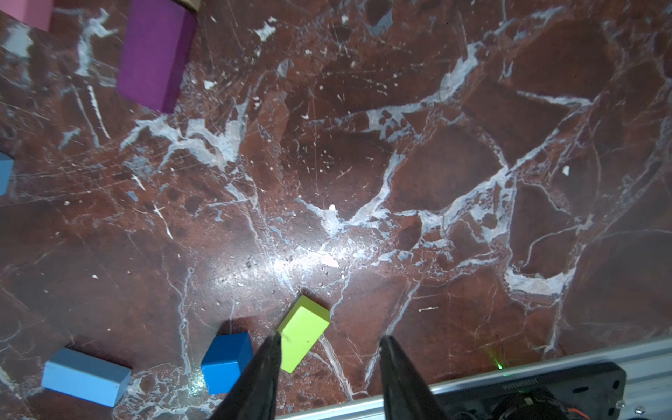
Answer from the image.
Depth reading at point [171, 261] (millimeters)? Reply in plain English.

Around 196mm.

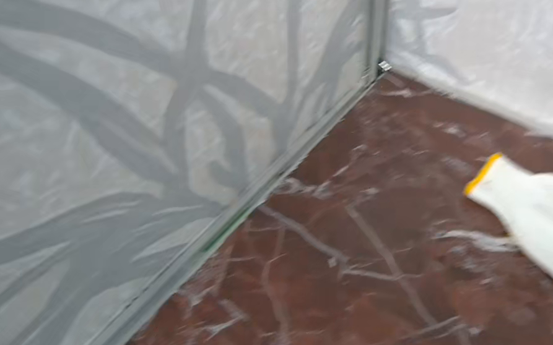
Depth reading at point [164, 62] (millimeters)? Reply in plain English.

Around 372mm.

